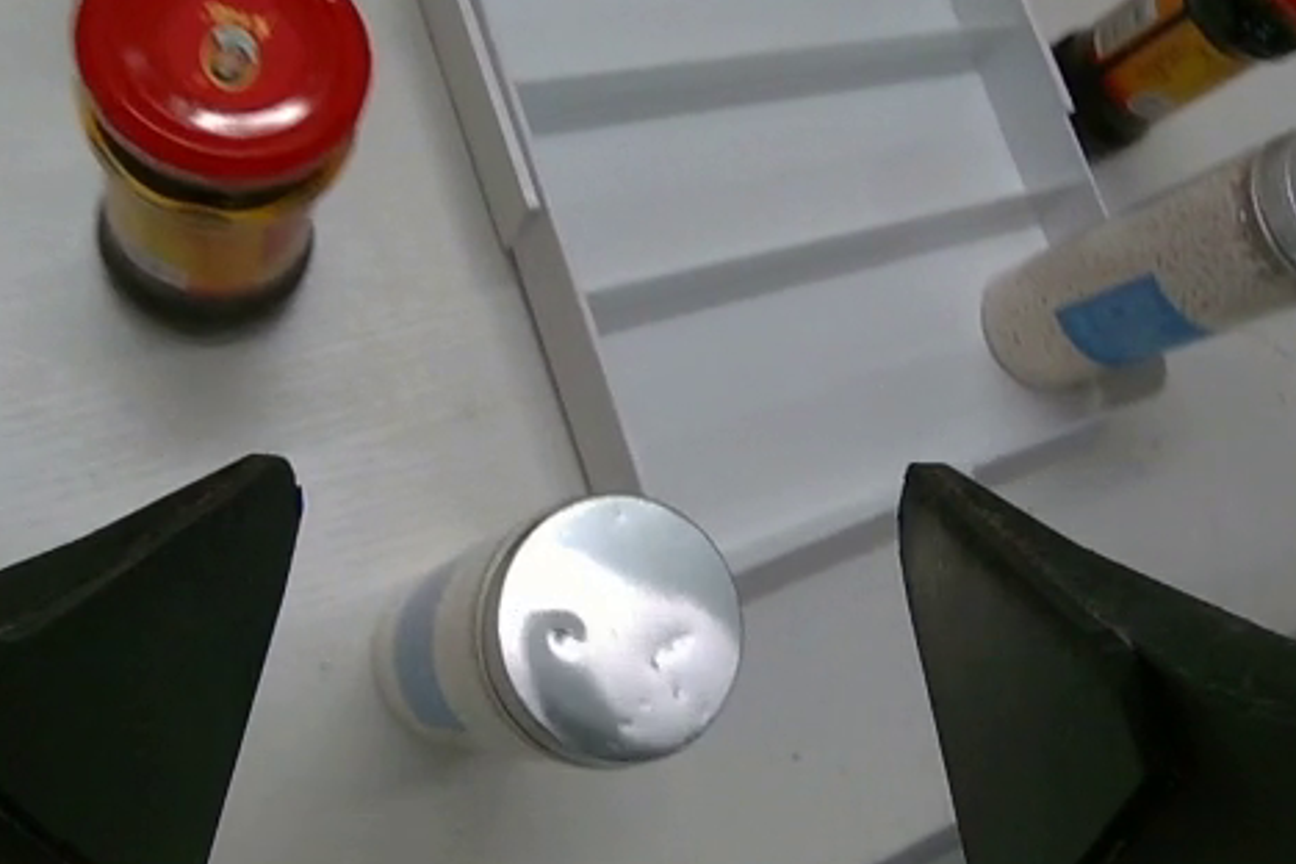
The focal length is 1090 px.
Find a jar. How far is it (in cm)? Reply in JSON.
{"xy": [1294, 225], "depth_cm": 35.4}
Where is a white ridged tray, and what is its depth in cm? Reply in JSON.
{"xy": [757, 95], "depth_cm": 47.0}
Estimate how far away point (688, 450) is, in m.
0.411
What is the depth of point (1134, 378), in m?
0.459
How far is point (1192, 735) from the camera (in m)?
0.070
